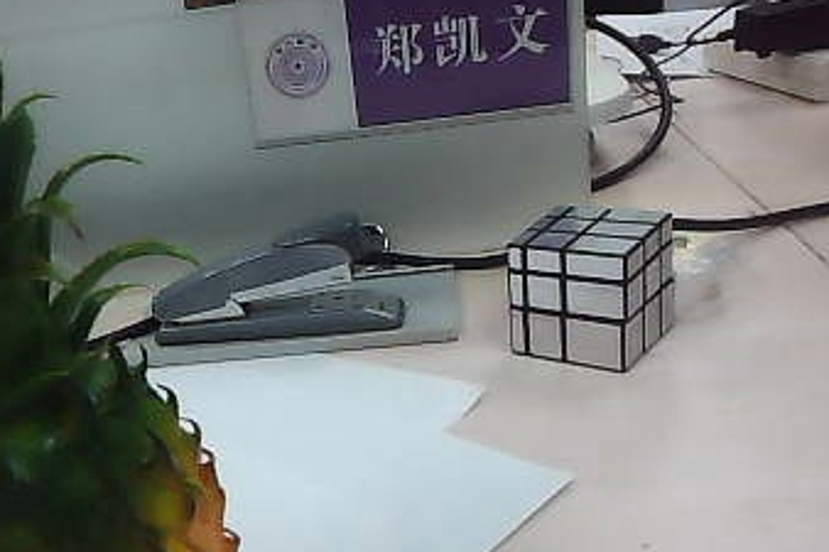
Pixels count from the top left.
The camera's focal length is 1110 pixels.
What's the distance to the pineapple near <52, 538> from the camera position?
0.273 m
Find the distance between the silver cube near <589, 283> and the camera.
0.498 m
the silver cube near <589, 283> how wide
0.078 m
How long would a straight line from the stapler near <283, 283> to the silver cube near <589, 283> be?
0.162 m
